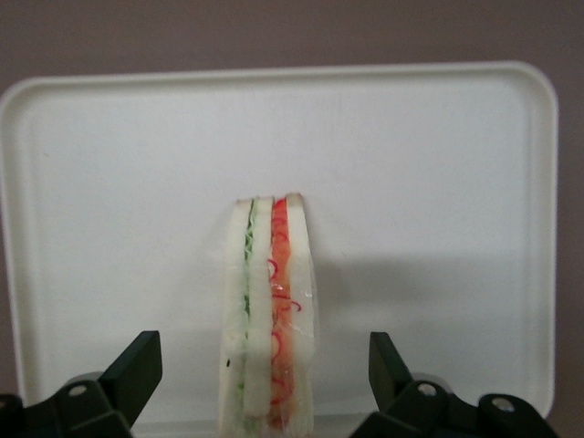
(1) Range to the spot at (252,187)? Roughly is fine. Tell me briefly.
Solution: The depth of the spot at (252,187) is 25 cm.
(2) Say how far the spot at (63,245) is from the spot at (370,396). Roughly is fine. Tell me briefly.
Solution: Between the spot at (63,245) and the spot at (370,396), the distance is 25 cm.
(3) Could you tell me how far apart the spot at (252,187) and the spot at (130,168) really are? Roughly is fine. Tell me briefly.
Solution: Measured in 3D, the distance from the spot at (252,187) to the spot at (130,168) is 9 cm.
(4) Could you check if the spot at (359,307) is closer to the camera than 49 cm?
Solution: Yes.
